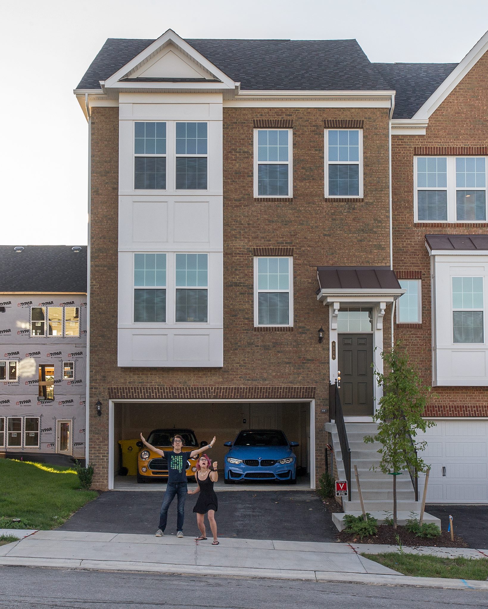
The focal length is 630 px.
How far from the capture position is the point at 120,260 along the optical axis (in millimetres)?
15172

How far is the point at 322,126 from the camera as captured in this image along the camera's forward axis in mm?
15648

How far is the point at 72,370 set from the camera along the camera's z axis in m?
26.3

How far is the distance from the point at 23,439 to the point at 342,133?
60.0 ft

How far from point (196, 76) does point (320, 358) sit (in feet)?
24.7

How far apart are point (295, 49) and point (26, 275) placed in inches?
609

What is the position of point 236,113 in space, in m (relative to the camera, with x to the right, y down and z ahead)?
(-0.19, -4.78, 15.68)

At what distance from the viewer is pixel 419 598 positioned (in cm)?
809

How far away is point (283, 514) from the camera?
12789mm

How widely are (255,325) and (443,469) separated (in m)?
5.77

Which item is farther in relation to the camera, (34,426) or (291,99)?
(34,426)

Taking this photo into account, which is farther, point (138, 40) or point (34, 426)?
point (34, 426)

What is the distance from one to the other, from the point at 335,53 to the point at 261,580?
1450 cm

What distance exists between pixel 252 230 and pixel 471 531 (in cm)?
823

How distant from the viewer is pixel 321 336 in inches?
597

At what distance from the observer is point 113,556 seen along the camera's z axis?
368 inches

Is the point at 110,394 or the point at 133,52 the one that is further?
the point at 133,52

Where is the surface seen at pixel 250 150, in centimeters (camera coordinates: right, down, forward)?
(16, -383, 1562)

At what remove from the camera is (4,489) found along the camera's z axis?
45.0 ft

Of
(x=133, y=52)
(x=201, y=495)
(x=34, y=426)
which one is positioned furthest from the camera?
(x=34, y=426)

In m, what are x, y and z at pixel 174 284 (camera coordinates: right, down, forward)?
(-1.68, -0.49, 15.20)

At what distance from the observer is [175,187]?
15375 millimetres

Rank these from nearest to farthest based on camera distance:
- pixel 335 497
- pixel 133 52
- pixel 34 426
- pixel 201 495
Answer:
pixel 201 495 → pixel 335 497 → pixel 133 52 → pixel 34 426
